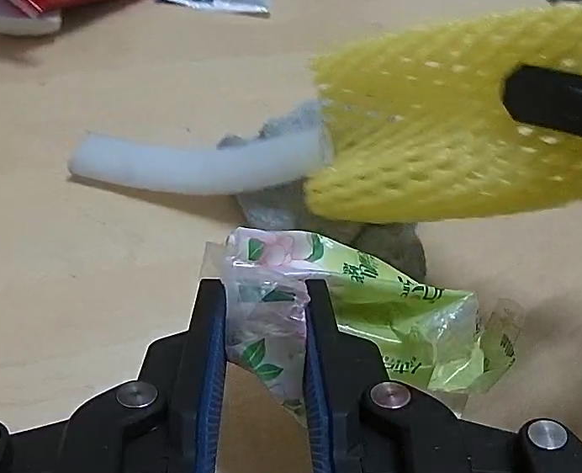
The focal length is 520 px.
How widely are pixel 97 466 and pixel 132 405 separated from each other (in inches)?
0.59

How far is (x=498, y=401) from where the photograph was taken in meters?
0.179

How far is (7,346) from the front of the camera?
151 millimetres

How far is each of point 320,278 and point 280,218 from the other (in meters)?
0.079

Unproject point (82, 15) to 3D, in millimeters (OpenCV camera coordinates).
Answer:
(-128, -133, 279)

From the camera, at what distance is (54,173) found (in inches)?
7.89

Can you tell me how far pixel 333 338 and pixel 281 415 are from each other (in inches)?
2.79

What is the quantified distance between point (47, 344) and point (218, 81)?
0.166 metres

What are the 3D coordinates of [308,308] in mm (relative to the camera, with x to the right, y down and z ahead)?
(4, 16, 114)

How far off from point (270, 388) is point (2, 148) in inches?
6.47

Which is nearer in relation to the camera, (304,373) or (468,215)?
(304,373)

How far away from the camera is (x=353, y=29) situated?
0.335 m

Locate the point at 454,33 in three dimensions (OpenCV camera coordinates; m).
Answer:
(0.058, -0.068, 0.163)

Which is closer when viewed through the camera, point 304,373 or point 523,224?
point 304,373

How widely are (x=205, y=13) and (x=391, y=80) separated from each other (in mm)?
181

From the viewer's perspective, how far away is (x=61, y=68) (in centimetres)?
24.4

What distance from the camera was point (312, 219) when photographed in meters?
0.200

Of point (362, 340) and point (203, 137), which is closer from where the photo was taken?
point (362, 340)

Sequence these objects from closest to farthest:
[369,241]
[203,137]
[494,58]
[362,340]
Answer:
1. [362,340]
2. [494,58]
3. [369,241]
4. [203,137]

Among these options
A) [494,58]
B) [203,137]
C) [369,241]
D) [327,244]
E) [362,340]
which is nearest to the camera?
[362,340]

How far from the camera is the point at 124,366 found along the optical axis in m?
0.159

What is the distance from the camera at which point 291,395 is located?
11.8 cm

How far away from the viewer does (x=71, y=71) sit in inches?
9.59
